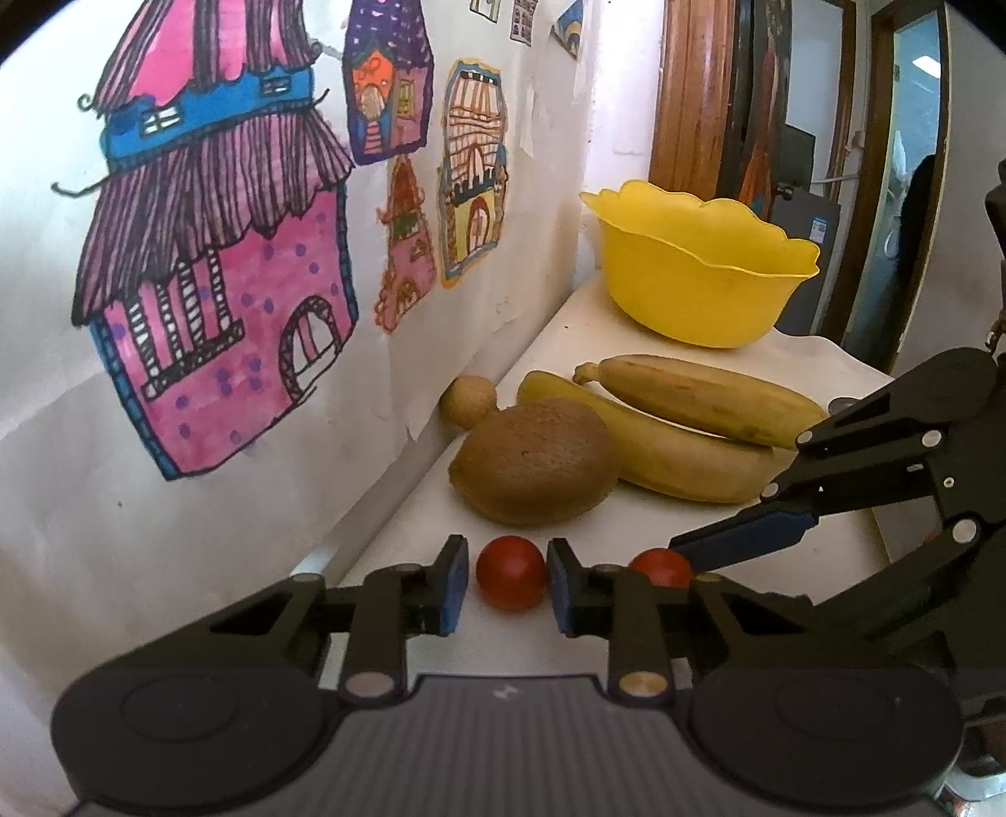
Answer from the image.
After a horizontal flip of the image, would the small red cherry tomato near (511, 574) sit on the right side of the banana near (728, 404)?
[A] no
[B] yes
Answer:
B
In standard pixel coordinates, does the banana near (728, 404) have a larger x-coordinate than the kiwi near (536, 464)?
[A] no
[B] yes
Answer:
B
